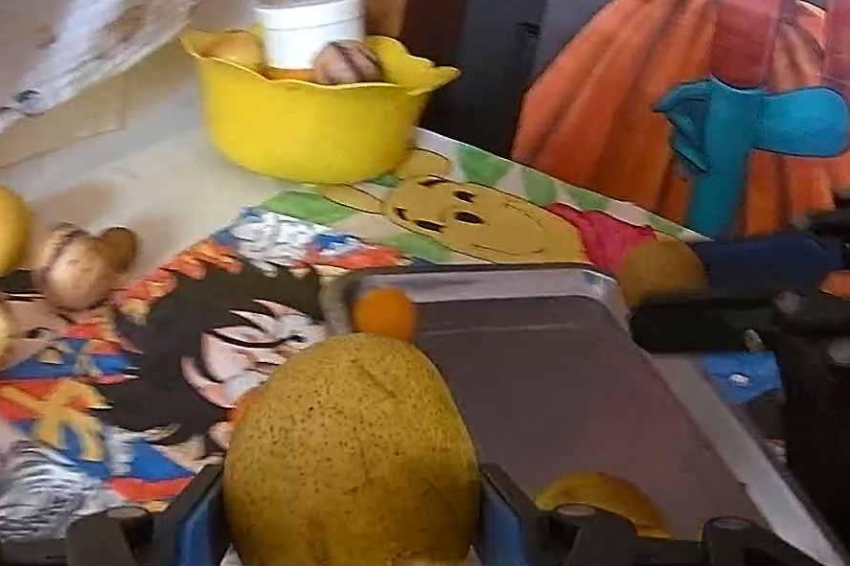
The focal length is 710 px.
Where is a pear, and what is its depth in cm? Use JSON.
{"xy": [355, 507], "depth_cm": 11.9}
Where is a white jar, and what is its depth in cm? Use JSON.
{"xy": [311, 16], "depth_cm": 49.5}
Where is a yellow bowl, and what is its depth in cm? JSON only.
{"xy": [316, 122], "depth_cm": 50.4}
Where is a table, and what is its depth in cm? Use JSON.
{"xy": [115, 411], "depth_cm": 31.2}
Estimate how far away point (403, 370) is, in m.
0.138
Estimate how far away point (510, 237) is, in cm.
55.2
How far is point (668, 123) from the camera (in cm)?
79.8
